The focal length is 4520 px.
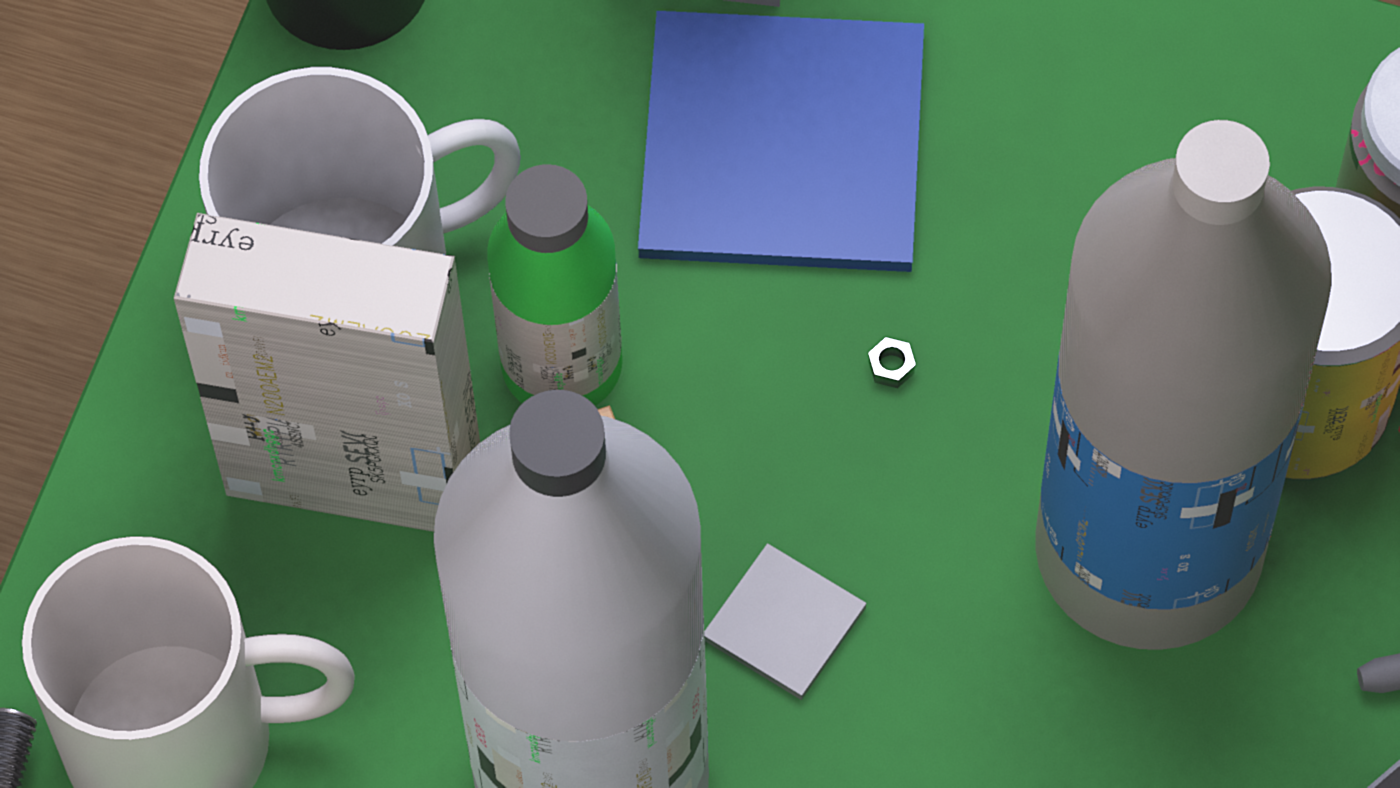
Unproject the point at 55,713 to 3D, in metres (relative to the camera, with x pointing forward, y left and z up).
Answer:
(1.606, 0.229, -0.114)

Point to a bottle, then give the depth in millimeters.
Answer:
[1179,391], 1514 millimeters

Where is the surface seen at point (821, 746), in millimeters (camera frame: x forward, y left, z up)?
(1705, -46, -133)

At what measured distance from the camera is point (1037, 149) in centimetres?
181.3

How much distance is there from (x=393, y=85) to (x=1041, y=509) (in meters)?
0.330

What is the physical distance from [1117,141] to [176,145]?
0.923m

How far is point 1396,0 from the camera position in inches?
103.82

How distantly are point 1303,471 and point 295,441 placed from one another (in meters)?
0.387

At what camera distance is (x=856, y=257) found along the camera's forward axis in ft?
5.852

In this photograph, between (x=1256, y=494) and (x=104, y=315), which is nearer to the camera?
(x=1256, y=494)

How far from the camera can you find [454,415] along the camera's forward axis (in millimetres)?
1667

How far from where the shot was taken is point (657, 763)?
1.588 m

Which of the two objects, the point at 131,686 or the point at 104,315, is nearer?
the point at 131,686

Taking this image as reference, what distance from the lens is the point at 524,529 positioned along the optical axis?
4.738 ft

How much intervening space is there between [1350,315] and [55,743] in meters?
0.502

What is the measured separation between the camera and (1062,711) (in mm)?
1710

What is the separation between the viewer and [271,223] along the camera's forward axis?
5.901 ft

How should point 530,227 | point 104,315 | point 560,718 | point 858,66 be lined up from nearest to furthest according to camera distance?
point 560,718
point 530,227
point 858,66
point 104,315
